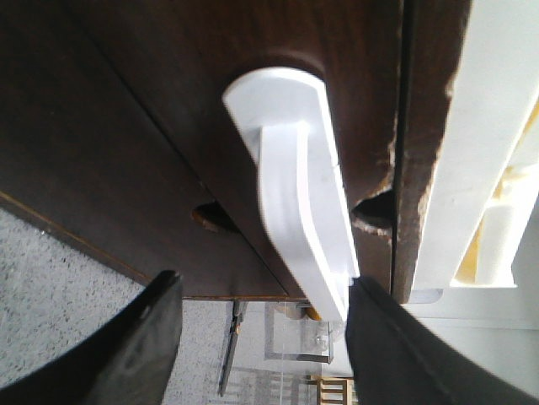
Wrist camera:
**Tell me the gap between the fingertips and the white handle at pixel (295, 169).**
3.9 cm

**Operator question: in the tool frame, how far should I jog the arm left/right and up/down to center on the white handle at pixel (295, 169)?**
0.8 cm right / 3.3 cm up

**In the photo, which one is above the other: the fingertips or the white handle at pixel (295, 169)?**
the white handle at pixel (295, 169)

